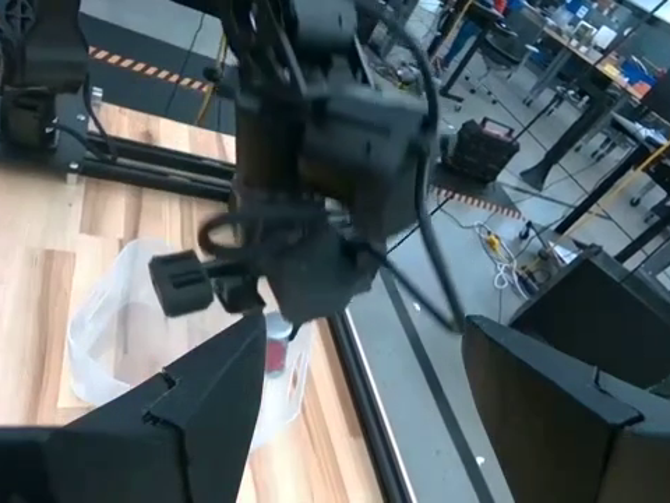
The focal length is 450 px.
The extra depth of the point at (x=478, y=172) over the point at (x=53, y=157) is 2987 mm.
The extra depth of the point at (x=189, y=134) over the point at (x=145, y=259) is 283 mm.
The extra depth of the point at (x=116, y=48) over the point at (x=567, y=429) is 2472 mm.
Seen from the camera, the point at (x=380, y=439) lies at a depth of 485 mm.
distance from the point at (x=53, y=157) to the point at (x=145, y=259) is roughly 204 mm
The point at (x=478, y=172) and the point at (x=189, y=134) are 3116 mm apart.
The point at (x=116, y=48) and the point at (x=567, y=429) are 3017 mm apart.
